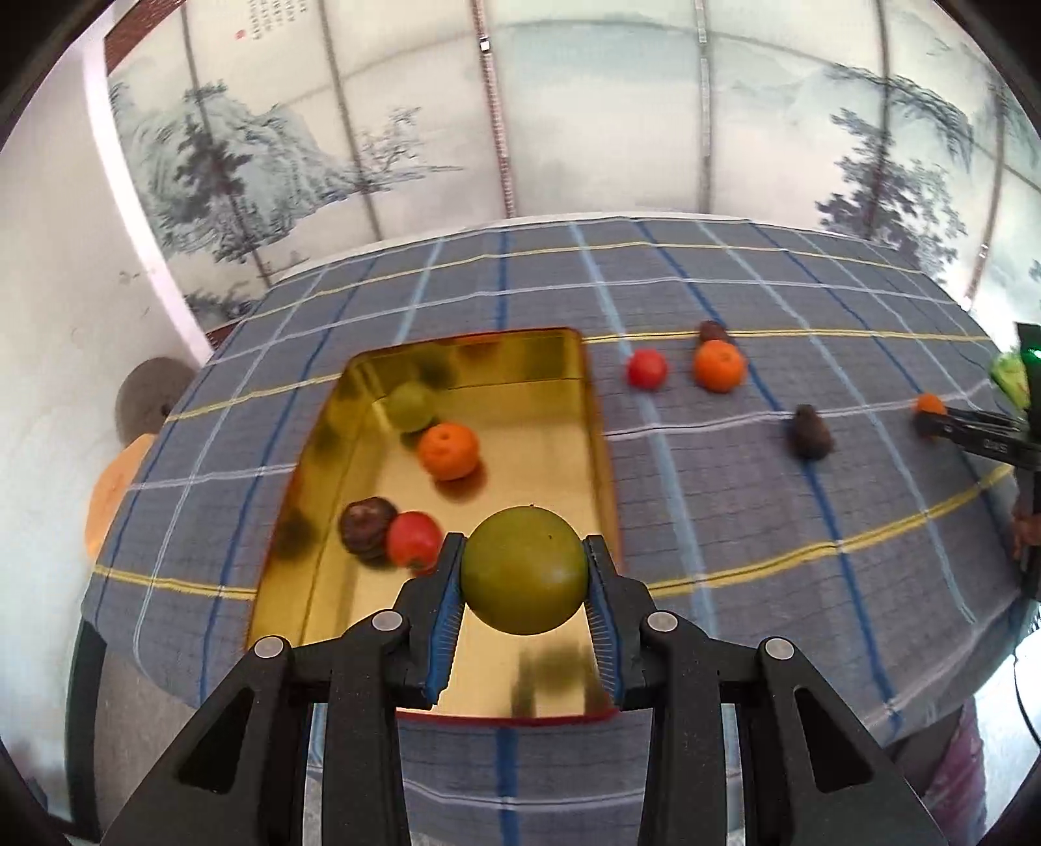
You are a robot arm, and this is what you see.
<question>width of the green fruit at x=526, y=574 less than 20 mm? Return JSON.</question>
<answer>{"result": false}</answer>
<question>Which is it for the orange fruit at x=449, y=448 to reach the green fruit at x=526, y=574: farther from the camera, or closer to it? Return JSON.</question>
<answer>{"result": "closer"}</answer>
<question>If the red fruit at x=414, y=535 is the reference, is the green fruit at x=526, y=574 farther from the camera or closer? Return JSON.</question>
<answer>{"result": "closer"}</answer>
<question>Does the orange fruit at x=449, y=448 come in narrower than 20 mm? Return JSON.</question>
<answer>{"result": false}</answer>
